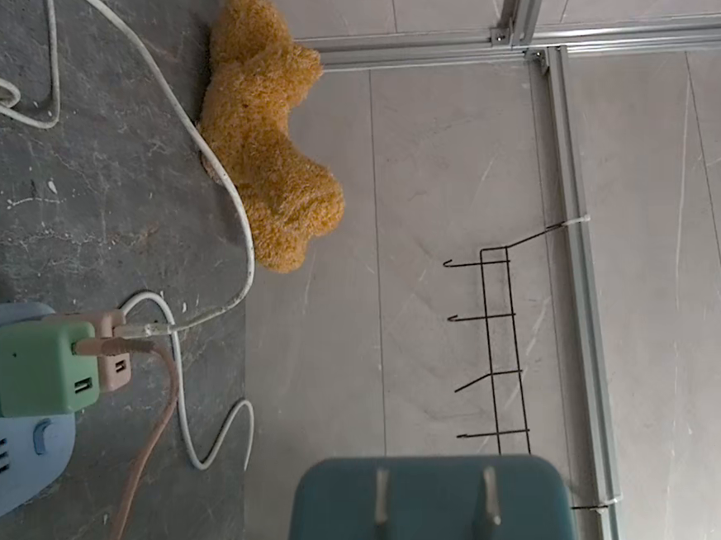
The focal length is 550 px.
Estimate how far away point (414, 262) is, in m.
0.820
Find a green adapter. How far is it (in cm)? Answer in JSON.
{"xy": [32, 377], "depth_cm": 25.9}
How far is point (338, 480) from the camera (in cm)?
7.9
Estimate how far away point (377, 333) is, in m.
0.802
